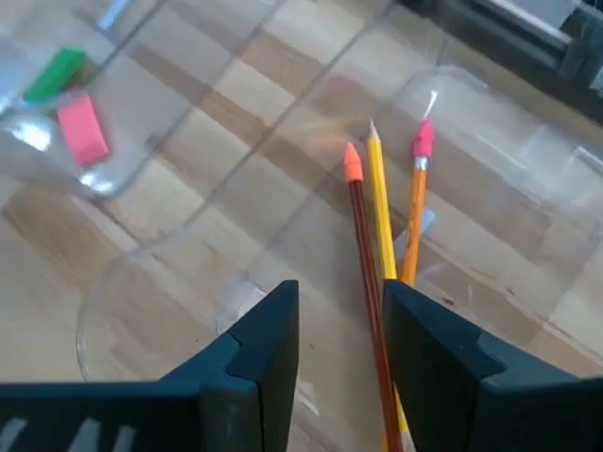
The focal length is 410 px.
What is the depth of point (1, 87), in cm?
28.8
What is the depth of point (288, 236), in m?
0.249
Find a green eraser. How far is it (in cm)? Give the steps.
Position in the image: (68, 60)
Edge pixels: (34, 102), (77, 49)
Span in pixels = √((77 - 34)² + (102 - 49)²) = 68 px
True span ≈ 4.6 cm
Depth = focal length × true span / span in pixels = 410 × 4.6 / 68 = 27.7 cm
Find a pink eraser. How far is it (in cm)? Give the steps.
Position in the image: (79, 124)
Edge pixels: (66, 138), (100, 125)
Span in pixels = √((100 - 66)² + (138 - 125)²) = 36 px
True span ≈ 2.3 cm
Depth = focal length × true span / span in pixels = 410 × 2.3 / 36 = 26.2 cm
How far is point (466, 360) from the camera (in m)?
0.064
